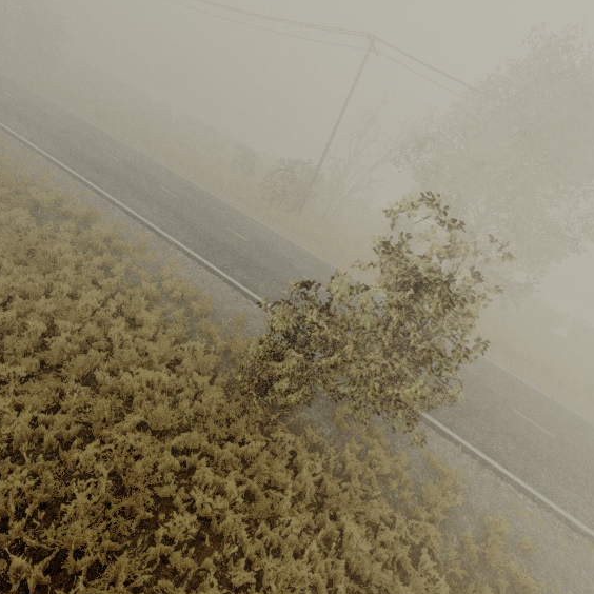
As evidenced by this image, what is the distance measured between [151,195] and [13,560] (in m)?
15.6

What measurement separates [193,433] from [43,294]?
617cm

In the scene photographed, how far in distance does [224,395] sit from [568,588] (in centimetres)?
905

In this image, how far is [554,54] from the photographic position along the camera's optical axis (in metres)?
14.5

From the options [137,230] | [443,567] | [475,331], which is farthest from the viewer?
[475,331]

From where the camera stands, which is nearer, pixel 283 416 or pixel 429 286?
pixel 429 286

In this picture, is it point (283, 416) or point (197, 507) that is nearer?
point (197, 507)

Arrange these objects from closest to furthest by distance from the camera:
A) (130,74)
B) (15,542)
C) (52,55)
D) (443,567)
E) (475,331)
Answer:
(15,542) < (443,567) < (475,331) < (52,55) < (130,74)

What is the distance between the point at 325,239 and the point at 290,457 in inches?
644

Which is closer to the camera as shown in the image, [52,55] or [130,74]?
[52,55]

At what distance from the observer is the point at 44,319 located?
26.7 ft

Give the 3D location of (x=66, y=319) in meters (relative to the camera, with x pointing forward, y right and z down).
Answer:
(8.55, -5.82, 0.55)

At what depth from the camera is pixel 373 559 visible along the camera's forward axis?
6989mm

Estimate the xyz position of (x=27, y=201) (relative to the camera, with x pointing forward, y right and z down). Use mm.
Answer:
(12382, -10000, -3565)

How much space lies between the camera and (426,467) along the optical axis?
9.32m

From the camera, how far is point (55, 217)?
12.6 m

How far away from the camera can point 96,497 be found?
563cm

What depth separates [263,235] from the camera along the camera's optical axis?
60.9 feet

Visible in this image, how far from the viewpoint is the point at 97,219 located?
13.6m

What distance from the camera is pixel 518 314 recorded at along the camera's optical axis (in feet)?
83.6
